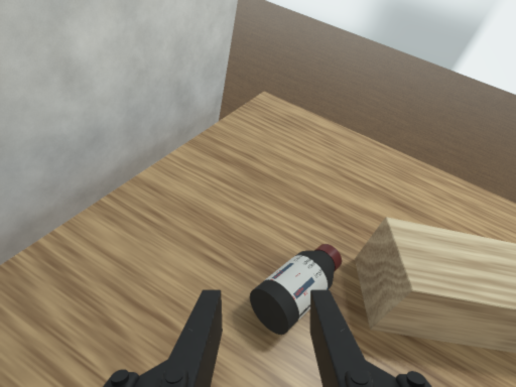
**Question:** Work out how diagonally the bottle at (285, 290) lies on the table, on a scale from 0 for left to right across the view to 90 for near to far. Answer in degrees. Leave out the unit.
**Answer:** 45

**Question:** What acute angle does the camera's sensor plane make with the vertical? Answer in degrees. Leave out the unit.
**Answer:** 41

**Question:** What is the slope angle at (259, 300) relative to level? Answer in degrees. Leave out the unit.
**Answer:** 90

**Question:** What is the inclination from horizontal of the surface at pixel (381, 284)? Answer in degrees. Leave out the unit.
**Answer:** 90

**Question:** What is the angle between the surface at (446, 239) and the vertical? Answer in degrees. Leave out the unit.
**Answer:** 90

